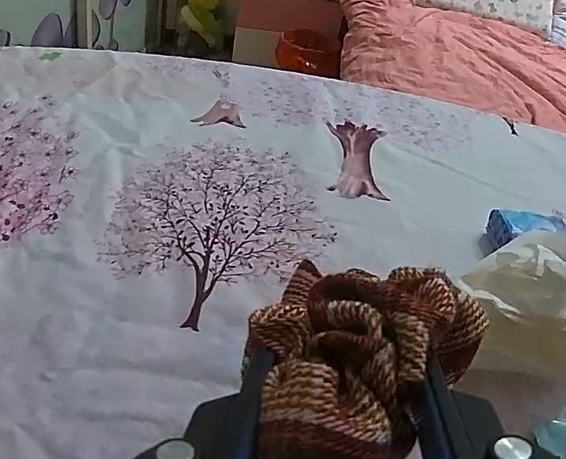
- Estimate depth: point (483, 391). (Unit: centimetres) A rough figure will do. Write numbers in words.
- twenty centimetres
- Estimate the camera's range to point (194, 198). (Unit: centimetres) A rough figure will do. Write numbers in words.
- twenty-eight centimetres
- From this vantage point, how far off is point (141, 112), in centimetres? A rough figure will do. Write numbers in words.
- thirty-five centimetres
